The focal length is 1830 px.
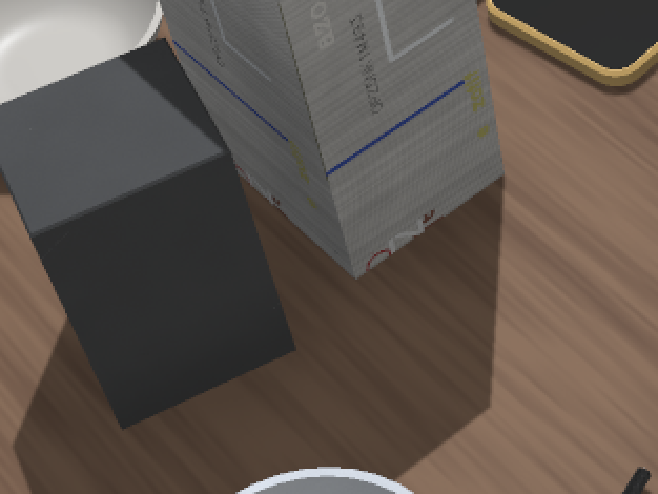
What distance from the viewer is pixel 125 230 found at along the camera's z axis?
537 millimetres

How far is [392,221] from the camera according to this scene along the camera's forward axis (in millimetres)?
613

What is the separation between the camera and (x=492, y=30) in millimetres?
686

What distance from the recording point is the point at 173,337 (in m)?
0.577

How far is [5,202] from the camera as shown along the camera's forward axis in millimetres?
673
